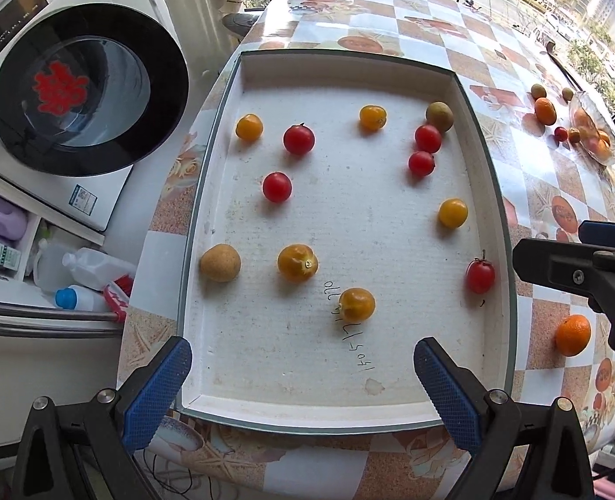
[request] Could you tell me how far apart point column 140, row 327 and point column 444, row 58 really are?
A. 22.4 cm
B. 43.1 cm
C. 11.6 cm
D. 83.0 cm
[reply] B
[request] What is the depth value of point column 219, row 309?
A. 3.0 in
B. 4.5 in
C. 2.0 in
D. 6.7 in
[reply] D
